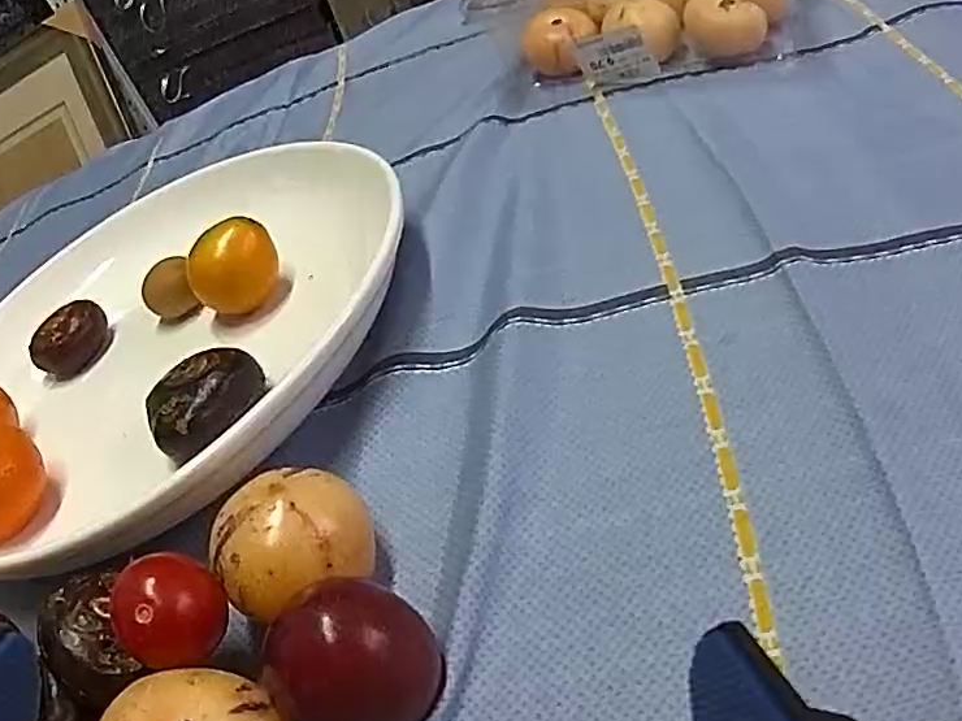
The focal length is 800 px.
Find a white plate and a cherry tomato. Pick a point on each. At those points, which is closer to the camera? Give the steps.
White plate: at (326, 202), depth: about 34.9 cm
Cherry tomato: at (168, 607), depth: about 18.6 cm
Comparison: 18.6 < 34.9
Closer: cherry tomato
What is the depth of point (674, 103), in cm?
32.8
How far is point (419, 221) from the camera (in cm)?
34.0
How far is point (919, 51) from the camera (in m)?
0.27
